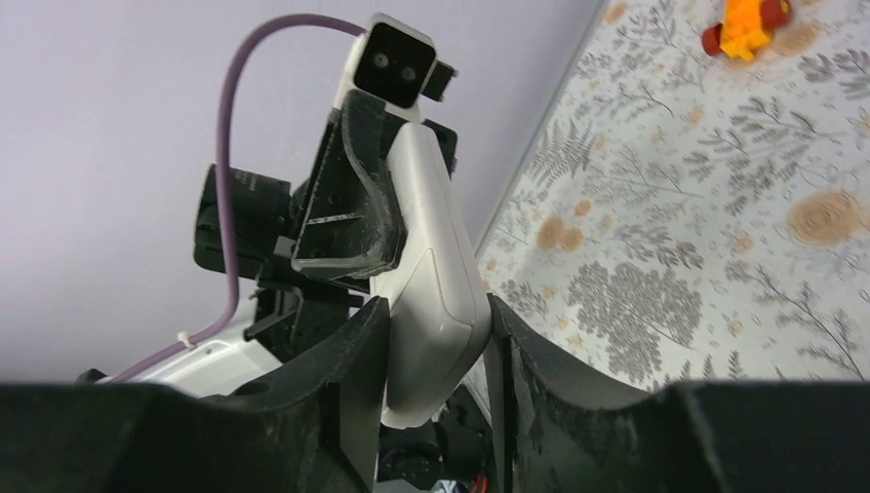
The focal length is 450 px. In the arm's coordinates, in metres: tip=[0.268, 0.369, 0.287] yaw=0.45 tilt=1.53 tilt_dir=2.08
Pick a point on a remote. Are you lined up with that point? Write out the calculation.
Remote: at (437, 257)
Going straight down, the gripper lands at: (831, 422)
Error right in the picture ≈ 0.021 m (as if seen from straight overhead; perspective puts the point's pixel left of the landing spot)
Error up in the picture ≈ 0.003 m
Picture right, in the arm's axes = (cos(yaw), sin(yaw)) = (cos(0.45), sin(0.45)) = (0.900, 0.435)
Picture up, in the arm's axes = (-sin(yaw), cos(yaw)) = (-0.435, 0.900)
Move = error right · picture right + error up · picture up = 0.021 · (0.900, 0.435) + 0.003 · (-0.435, 0.900) = (0.018, 0.012) m
Goal = tip + move = (0.268, 0.369) + (0.018, 0.012) = (0.286, 0.381) m
Length of the move = √(0.018² + 0.012²) = 0.022 m
Lined up (within 0.02 m)? 0.022 ≥ 0.02, so no
